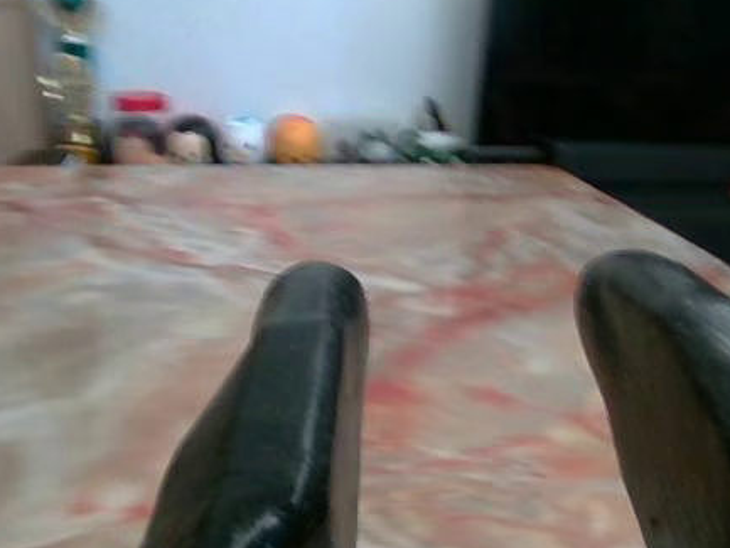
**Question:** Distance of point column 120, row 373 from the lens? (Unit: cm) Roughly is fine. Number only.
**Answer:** 39

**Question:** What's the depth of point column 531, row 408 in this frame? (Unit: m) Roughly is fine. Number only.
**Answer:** 0.37

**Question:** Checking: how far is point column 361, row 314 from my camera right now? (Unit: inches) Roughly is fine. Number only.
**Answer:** 4

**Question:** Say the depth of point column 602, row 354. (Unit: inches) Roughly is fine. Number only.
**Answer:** 4

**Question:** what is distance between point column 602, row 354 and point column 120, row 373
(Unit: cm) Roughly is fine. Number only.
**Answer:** 34

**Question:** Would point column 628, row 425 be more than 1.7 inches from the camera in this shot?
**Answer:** yes

